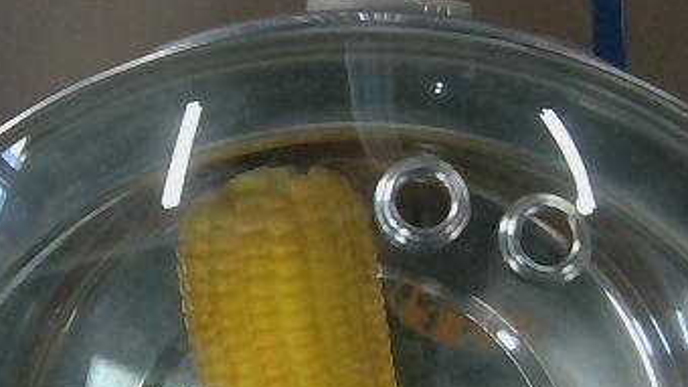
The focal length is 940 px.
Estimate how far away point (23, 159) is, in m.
0.186
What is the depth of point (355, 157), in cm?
21.0
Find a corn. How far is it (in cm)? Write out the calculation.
Pixel: (286, 321)
Edges: (198, 368), (388, 339)
Apparent span = sqrt((388 - 198)^2 + (368 - 339)^2) = 192 px
Actual span ≈ 4.8 cm
Depth = focal length * actual span / apparent span = 940 * 4.8 / 192 = 23.5 cm
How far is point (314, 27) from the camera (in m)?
0.182
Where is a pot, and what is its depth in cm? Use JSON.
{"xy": [660, 383], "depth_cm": 24.1}
